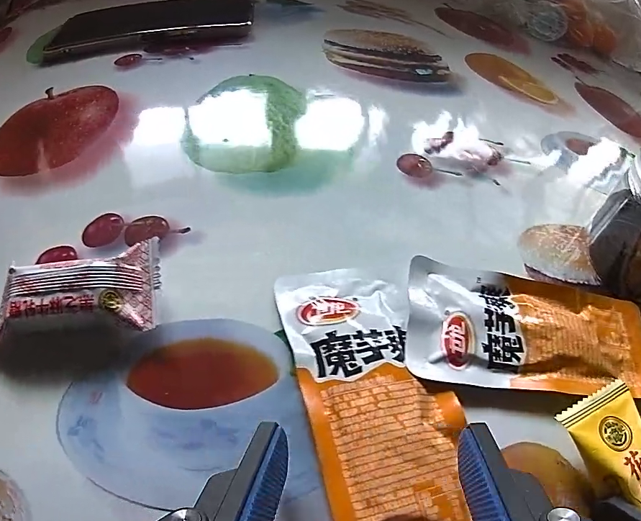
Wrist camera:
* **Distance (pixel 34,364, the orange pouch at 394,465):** 0.131 meters
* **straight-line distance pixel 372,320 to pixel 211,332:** 0.058 meters
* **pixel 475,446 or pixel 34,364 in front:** Pixel 475,446
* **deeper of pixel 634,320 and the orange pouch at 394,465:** Pixel 634,320
